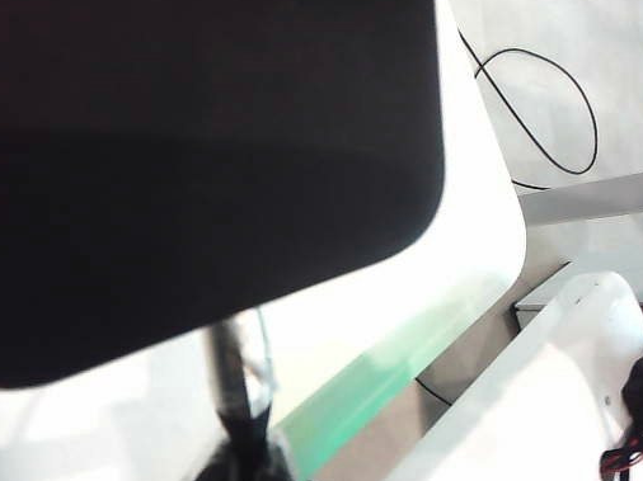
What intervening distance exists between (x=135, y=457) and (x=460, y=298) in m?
0.232

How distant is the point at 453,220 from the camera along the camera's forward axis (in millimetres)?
396

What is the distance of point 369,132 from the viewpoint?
8.5cm

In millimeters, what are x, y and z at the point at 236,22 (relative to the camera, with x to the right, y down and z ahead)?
(-11, -29, 75)

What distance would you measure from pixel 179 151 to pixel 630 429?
1.177ft

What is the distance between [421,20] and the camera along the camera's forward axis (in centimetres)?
8.6

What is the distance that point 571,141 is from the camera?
1688mm

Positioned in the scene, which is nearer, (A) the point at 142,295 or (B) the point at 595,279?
(A) the point at 142,295

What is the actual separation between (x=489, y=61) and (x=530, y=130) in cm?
22.2

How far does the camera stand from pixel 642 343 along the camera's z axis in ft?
1.223

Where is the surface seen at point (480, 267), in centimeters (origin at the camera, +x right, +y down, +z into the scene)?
(11.1, 1.9, 40.8)

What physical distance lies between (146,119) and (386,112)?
0.035 metres

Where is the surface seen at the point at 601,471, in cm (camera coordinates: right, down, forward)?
(15.3, 12.6, 32.5)

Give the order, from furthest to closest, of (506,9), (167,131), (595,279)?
(506,9) → (595,279) → (167,131)

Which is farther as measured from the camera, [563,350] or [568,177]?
[568,177]

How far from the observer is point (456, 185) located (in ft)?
1.322

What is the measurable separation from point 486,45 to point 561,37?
0.393 metres

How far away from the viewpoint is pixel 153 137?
7.4 cm

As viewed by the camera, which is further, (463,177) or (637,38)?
(637,38)

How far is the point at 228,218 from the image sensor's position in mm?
80

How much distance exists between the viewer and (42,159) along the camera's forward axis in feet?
0.227

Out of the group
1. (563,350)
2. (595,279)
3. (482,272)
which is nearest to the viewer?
(563,350)

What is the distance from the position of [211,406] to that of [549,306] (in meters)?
0.216
